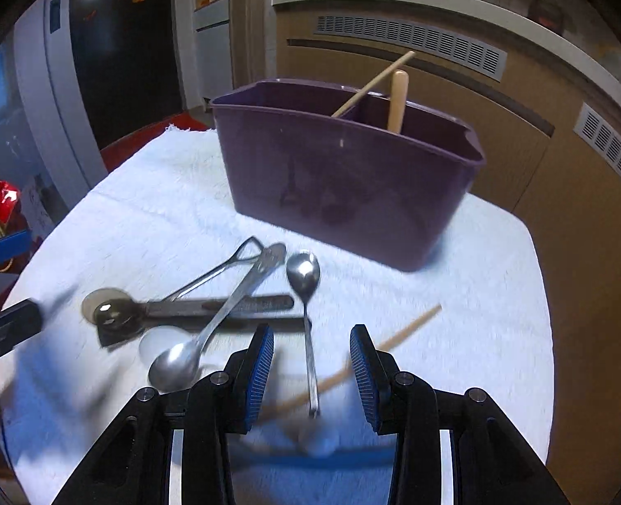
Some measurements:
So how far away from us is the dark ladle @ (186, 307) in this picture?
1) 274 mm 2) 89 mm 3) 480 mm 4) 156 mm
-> 4) 156 mm
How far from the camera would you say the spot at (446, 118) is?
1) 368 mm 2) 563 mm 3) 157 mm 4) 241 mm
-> 3) 157 mm
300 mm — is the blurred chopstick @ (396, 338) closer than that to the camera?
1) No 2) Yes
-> 2) Yes
